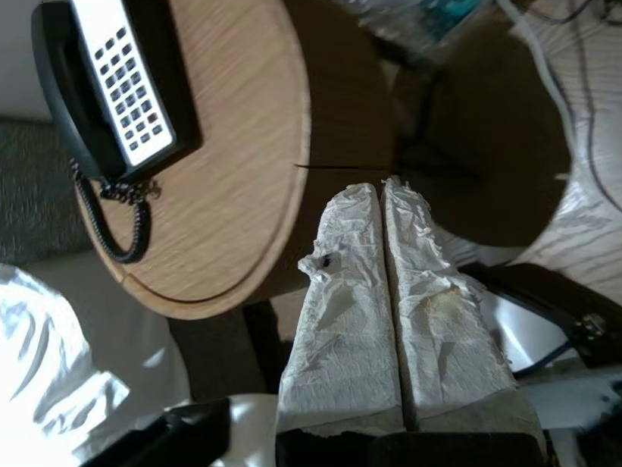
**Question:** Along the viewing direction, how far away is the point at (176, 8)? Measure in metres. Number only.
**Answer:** 0.499

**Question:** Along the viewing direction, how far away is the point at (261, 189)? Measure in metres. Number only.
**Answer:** 0.454

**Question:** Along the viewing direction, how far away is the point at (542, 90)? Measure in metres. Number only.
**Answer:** 0.822

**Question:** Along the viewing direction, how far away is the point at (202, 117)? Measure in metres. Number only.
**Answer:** 0.495

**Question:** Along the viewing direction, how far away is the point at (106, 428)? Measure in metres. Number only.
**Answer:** 0.857

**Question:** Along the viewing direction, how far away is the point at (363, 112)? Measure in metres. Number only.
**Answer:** 0.482

